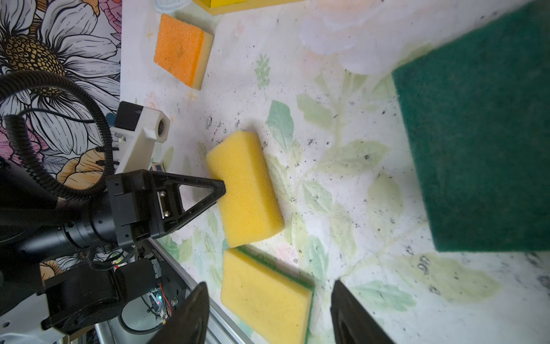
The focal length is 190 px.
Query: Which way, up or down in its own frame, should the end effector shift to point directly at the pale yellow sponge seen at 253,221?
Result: Down.
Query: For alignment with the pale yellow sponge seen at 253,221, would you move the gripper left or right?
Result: Left.
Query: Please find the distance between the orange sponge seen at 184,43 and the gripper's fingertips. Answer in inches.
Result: 12.2 in.
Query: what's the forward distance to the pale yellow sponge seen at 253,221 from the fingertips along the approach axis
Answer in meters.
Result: 0.101 m.
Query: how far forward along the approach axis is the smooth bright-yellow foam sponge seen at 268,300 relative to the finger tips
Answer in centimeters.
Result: 6.7 cm.
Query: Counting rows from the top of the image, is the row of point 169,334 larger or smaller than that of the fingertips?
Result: Larger.
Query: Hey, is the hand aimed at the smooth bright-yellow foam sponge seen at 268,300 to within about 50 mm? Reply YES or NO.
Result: NO.
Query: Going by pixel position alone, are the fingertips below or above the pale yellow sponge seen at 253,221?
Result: Below.
